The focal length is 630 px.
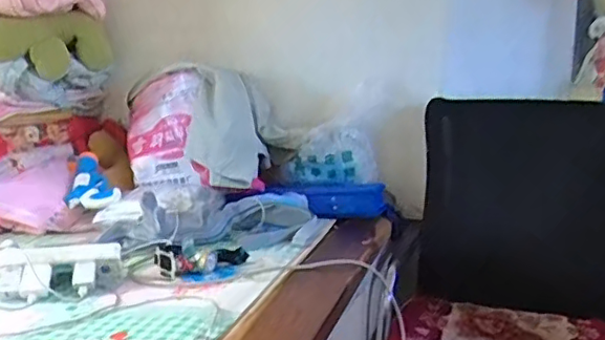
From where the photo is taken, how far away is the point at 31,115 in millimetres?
1632

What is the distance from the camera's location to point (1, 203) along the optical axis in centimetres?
157.4

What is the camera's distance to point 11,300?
107.7cm

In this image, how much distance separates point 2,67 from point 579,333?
1.48 m

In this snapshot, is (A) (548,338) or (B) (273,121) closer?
(A) (548,338)

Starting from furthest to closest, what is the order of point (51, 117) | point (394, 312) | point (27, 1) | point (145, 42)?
point (145, 42) > point (51, 117) > point (27, 1) > point (394, 312)

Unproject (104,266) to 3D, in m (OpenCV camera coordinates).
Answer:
(-0.363, 0.176, 1.145)

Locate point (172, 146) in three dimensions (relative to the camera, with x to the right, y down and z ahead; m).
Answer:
(-0.337, -0.061, 1.623)

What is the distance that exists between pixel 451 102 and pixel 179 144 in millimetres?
726

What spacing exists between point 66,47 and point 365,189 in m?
0.87

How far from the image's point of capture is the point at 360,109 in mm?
1703

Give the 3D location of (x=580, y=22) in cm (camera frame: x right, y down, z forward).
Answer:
(69.4, -36.9, 160.0)

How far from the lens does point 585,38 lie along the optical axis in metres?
1.60

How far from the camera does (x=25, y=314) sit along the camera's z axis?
103.2cm

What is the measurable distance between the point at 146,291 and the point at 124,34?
1.22 m

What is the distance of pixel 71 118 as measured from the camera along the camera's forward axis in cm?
179.9

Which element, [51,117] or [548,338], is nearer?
[548,338]

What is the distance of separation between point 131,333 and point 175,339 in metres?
0.08

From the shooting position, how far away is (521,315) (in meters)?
1.47

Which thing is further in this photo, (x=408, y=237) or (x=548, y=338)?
(x=408, y=237)

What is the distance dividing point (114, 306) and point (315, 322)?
34.1cm

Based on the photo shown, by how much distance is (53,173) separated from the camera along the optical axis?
1.68 metres

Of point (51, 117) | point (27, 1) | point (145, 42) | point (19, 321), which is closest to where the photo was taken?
point (19, 321)
